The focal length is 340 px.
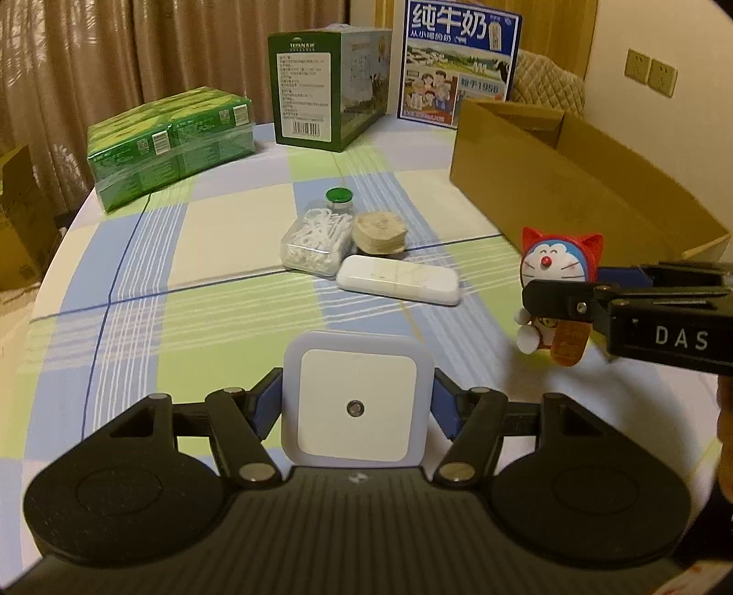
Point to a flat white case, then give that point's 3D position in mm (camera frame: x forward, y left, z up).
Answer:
(397,286), at (300, -35, 4)

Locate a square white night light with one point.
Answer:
(356, 403)

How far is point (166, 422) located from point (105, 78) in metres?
1.608

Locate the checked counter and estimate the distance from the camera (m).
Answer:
(138, 330), 0.268 m

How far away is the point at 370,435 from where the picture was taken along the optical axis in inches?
5.09

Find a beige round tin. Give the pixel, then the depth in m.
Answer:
(379, 231), 0.319 m

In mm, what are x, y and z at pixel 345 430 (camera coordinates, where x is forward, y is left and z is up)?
(130, 5, -56)

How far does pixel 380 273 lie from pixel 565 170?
0.657ft

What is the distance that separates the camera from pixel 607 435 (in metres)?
0.061

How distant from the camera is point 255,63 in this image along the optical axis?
114.0 cm

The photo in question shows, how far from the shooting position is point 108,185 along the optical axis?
0.372 metres

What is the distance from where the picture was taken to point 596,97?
0.723 meters

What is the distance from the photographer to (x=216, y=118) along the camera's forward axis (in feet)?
1.430

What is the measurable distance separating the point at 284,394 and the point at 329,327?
0.149m

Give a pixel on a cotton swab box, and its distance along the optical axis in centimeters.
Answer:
(316,243), 32.0 centimeters

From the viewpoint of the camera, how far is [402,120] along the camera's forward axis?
670 millimetres

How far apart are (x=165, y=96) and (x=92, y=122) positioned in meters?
0.387

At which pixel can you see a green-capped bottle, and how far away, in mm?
(339,197), 369 mm

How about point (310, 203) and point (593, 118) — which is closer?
point (310, 203)

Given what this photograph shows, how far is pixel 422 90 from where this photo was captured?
0.611 meters

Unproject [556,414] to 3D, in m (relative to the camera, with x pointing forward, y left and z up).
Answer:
(0.076, -0.053, -0.033)

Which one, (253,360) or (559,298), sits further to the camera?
(253,360)

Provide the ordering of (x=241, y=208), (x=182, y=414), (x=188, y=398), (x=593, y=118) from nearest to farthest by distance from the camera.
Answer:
1. (x=182, y=414)
2. (x=188, y=398)
3. (x=241, y=208)
4. (x=593, y=118)
